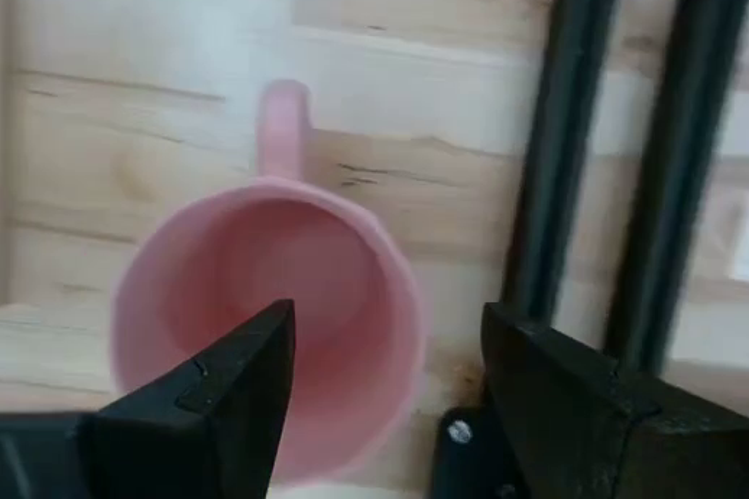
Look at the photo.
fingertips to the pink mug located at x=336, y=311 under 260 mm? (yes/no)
yes
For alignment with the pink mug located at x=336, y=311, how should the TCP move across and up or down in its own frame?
left: 15 mm, down: 56 mm
